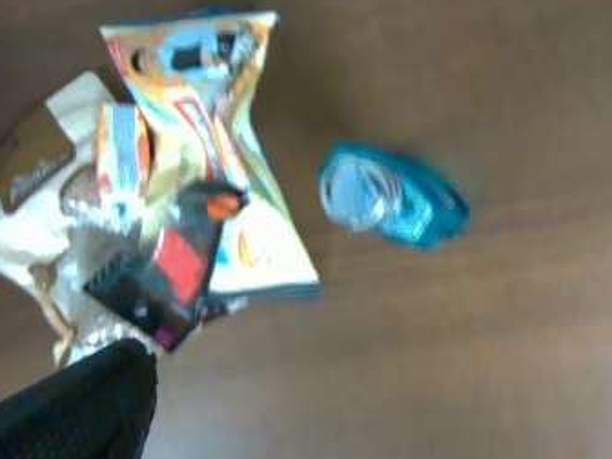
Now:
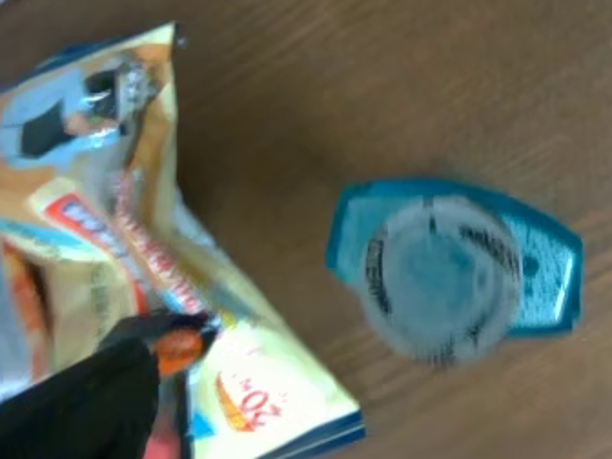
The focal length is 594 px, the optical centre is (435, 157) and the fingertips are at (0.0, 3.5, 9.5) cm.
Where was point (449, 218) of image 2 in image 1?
[365, 171]
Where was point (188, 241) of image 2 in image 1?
[247, 146]
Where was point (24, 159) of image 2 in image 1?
[171, 69]
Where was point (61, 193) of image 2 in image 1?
[185, 94]
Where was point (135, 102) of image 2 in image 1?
[241, 55]
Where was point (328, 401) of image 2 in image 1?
[302, 269]
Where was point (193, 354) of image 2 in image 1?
[232, 211]
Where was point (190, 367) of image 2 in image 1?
[227, 217]
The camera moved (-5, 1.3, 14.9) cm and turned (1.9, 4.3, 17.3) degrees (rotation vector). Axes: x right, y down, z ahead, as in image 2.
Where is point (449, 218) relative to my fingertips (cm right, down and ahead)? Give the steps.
In image 1: (365, 171)
Lens distortion: small
Corrected for the turn = (365, 171) rotated by (-1.9, -4.3, -17.3) degrees = (330, 218)
Disparity in x = 330 - 449 = -119 px
Pixels from centre = 330 - 435 = -105 px
Depth = (focal length * move right - pixels from centre * move ahead) / disparity = (594 * (-5) - (-105) * 14.9) / (-119) = (-2970 - (-1564.5)) / (-119) = -1405.5 / (-119) = 11.8 cm
Right of the camera = (x - centre x) * depth / focal length = (449 - 435) * 11.8 / 594 = 0.3 cm
Down from the camera = (y - centre y) * depth / focal length = (218 - 157) * 11.8 / 594 = 1.2 cm
Offset = (right, down, depth) - fingertips = (0.3, 1.2, 11.8) - (0.0, 3.5, 9.5) = (0.3, -2.3, 2.3) cm
Between the fingers? no
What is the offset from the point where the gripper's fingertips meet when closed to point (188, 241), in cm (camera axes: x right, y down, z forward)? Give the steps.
In image 1: (247, 146)
Lens distortion: small
Corrected for the turn = (247, 146) rotated by (-1.9, -4.3, -17.3) degrees = (205, 230)
Disparity in x = 205 - 188 = 17 px
Pixels from centre = 205 - 435 = -230 px
Depth = (focal length * move right - pixels from centre * move ahead) / disparity = (594 * (-5) - (-230) * 14.9) / 17 = (-2970 - (-3427)) / 17 = 457 / 17 = 26.9 cm
Right of the camera = (x - centre x) * depth / focal length = (188 - 435) * 26.9 / 594 = -11.2 cm
Down from the camera = (y - centre y) * depth / focal length = (241 - 157) * 26.9 / 594 = 3.8 cm
Offset = (right, down, depth) - fingertips = (-11.2, 3.8, 26.9) - (0.0, 3.5, 9.5) = (-11.2, 0.3, 17.4) cm
Between the fingers? no
